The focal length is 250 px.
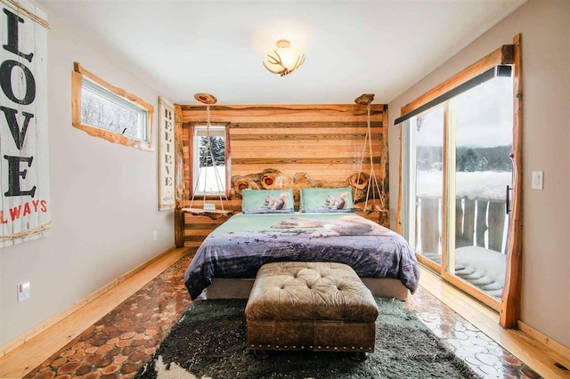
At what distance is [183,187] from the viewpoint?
13.3 ft

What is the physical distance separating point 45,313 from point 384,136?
432 cm

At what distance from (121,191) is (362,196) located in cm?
329

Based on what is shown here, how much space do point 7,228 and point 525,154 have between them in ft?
11.2

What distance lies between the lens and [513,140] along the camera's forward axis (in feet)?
5.96

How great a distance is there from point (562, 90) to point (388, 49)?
132cm

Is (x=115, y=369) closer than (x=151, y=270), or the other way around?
(x=115, y=369)

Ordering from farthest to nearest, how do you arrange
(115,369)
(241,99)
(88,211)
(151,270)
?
(241,99), (151,270), (88,211), (115,369)

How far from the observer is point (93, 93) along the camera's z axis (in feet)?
8.05

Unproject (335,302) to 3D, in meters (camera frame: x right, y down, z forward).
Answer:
(0.28, 0.62, 1.40)

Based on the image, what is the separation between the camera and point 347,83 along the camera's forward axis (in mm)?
3189

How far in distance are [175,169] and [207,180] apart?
0.49 meters

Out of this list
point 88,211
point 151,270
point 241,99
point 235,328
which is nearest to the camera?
point 235,328

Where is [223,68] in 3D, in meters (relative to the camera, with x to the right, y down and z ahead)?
(-0.66, -1.31, 2.74)

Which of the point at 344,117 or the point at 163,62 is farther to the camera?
the point at 344,117

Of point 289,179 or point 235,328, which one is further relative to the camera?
point 289,179

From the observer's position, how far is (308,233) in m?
2.27

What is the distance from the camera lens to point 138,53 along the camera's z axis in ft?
8.01

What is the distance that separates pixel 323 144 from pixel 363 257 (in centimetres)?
234

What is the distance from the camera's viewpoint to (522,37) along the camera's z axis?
178cm

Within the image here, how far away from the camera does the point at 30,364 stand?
4.76ft

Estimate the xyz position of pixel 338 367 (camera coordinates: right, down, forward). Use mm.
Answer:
(294, 976, 1389)

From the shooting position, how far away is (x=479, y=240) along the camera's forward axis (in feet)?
8.97
